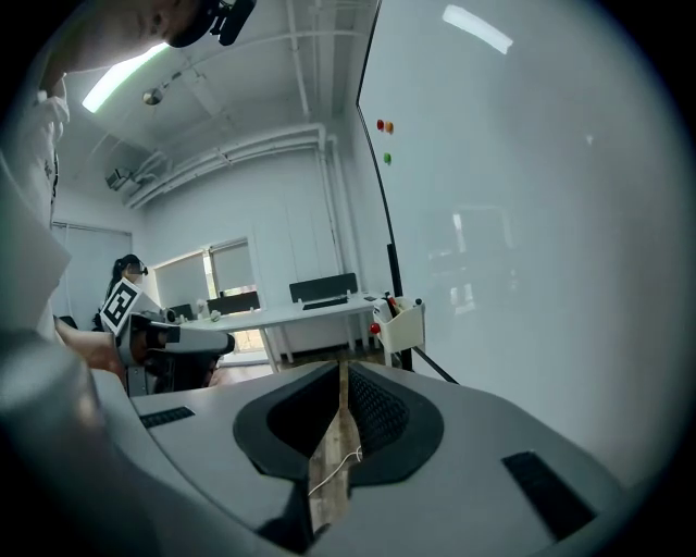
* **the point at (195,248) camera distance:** 1958 mm
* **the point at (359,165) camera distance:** 1827 mm
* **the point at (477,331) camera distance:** 208 mm
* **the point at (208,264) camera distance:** 2072 mm
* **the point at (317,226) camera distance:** 2061 mm
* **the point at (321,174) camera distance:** 1997 mm
